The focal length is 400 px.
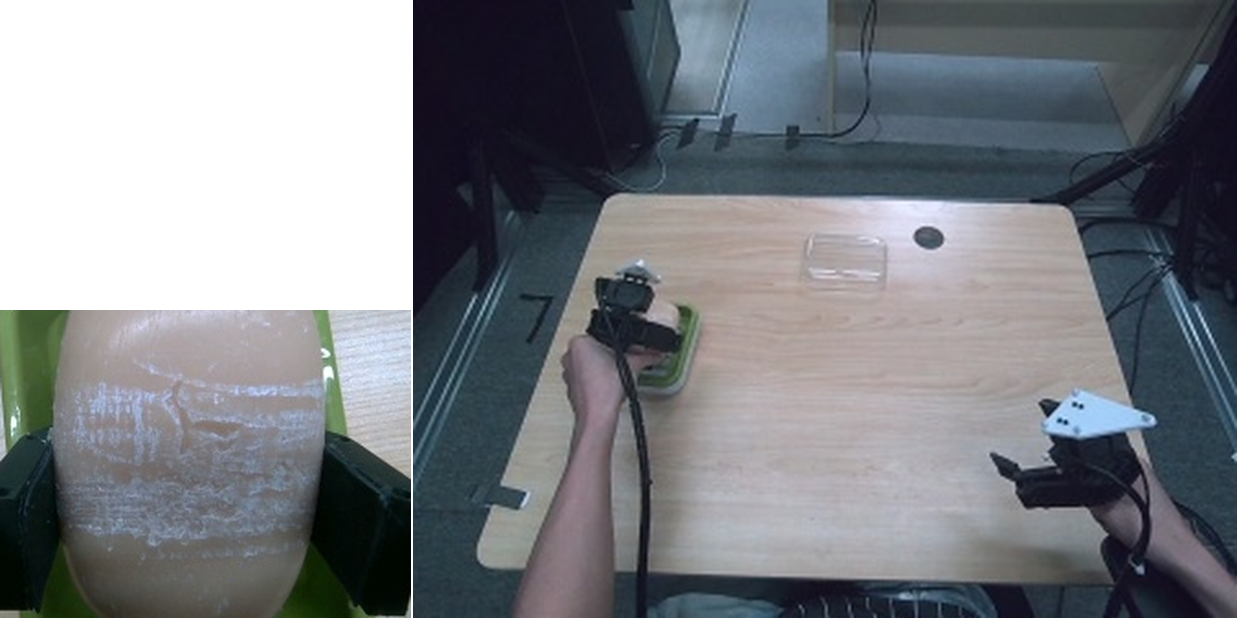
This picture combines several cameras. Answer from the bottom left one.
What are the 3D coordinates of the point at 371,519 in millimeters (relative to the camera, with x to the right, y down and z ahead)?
(29, 10, 76)

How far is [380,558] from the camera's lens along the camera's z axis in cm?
7.6

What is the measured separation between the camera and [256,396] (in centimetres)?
7.2

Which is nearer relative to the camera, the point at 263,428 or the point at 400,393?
the point at 263,428

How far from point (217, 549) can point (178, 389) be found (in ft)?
0.098

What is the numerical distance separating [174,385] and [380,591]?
0.174 ft

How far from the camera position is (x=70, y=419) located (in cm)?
7.0

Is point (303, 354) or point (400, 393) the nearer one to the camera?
point (303, 354)

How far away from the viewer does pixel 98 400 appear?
6.8 cm

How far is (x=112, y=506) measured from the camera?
0.234 ft

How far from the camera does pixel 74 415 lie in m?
0.070

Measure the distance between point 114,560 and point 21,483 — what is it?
0.023 metres

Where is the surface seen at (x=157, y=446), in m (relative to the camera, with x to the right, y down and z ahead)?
(-0.009, -0.003, 0.069)

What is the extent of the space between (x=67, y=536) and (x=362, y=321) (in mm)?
132

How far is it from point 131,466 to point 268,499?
0.085ft

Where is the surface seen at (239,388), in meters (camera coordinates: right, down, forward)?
(0.006, -0.013, 0.071)

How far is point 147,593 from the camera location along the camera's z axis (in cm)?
7.5

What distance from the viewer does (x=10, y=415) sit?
10.7cm

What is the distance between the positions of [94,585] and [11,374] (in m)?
0.067

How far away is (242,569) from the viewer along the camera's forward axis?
7.6 centimetres
